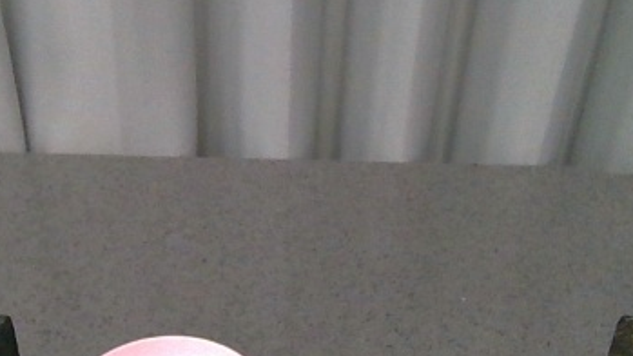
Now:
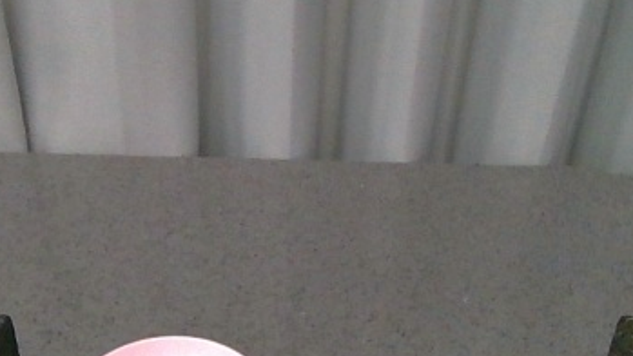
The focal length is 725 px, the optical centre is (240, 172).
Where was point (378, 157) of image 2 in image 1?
[376, 156]
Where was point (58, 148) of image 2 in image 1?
[57, 148]
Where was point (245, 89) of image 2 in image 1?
[244, 89]
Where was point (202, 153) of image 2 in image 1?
[200, 153]
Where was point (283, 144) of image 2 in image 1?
[282, 143]
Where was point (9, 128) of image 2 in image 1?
[8, 128]
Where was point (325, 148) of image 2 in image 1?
[323, 147]
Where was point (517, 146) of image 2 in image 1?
[515, 145]
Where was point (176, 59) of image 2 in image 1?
[175, 59]
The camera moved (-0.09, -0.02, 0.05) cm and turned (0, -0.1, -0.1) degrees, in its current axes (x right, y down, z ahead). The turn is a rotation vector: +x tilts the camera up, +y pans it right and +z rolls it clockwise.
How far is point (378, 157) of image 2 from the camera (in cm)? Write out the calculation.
In image 1: (376, 156)
Lens distortion: small
Corrected for the turn = (376, 156) rotated by (0, 0.1, 0.1) degrees = (377, 156)
Parallax in x = 377 - 378 = -1 px, too small to triangulate
Depth ~ 75.8 cm
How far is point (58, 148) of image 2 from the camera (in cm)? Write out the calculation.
In image 1: (57, 148)
Lens distortion: small
Corrected for the turn = (57, 148) rotated by (0, 0.1, 0.1) degrees = (58, 148)
Parallax in x = 58 - 58 = 0 px, too small to triangulate
Depth ~ 74.8 cm
